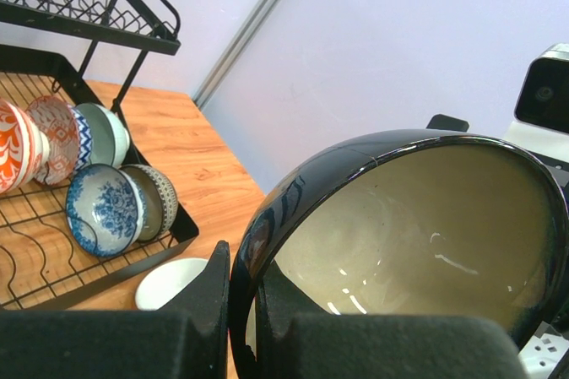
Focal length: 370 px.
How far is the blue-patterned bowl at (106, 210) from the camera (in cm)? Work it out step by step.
Actual size ≈ 11.5 cm
Opposite edges: (77, 173), (130, 244)
Size in the image = √((130 - 77)² + (244 - 173)²) = 89 px
Distance = focal length · actual size / size in the image = 370 · 11.5 / 89 = 47.8 cm
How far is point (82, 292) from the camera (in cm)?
40.9
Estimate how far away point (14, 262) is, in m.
0.421
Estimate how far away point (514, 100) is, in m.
0.644
